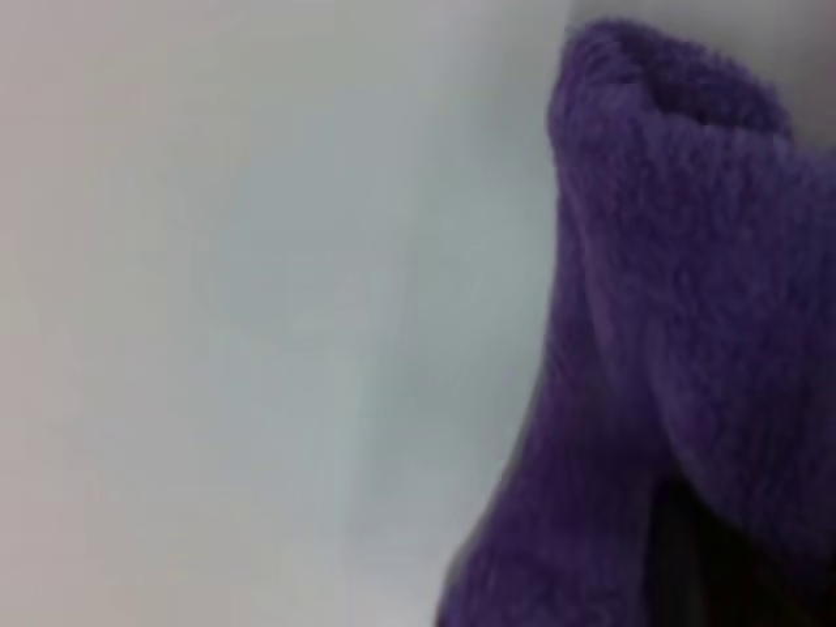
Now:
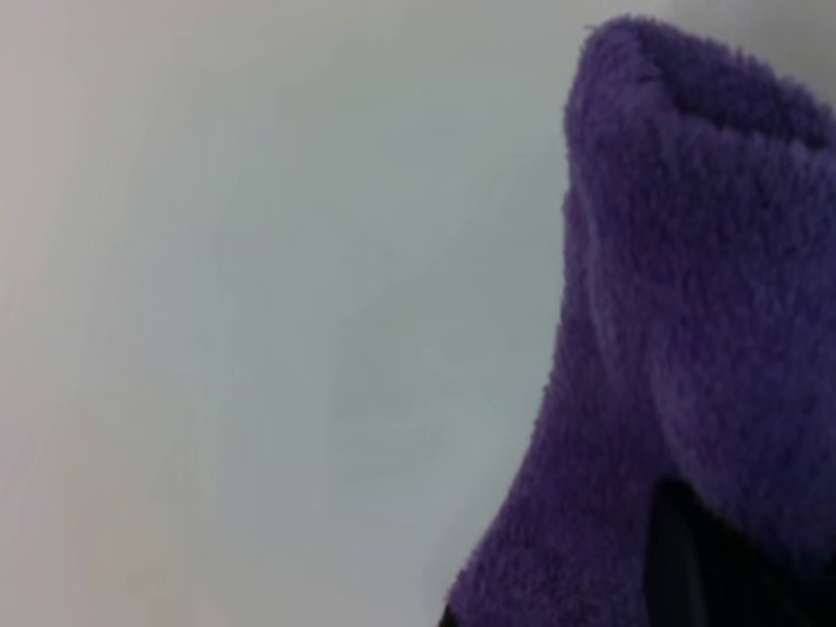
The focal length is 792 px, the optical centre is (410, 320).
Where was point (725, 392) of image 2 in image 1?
moved
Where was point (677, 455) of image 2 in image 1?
on the gripper
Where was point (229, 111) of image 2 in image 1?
out of view
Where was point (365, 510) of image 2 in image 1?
out of view
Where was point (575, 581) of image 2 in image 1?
moved
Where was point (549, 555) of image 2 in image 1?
moved
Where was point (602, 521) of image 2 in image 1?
moved
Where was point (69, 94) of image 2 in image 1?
out of view
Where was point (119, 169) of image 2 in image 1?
out of view
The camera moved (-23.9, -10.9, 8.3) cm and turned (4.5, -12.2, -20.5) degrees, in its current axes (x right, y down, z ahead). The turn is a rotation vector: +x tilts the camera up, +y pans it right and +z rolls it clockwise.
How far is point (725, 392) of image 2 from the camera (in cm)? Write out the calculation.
Match in image 1: it moved, so can't triangulate
Estimated depth ≈ 10.2 cm
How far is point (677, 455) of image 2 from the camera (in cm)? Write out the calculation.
Match in image 1: it moves with the camera, so can't triangulate
Estimated depth ≈ 10.9 cm
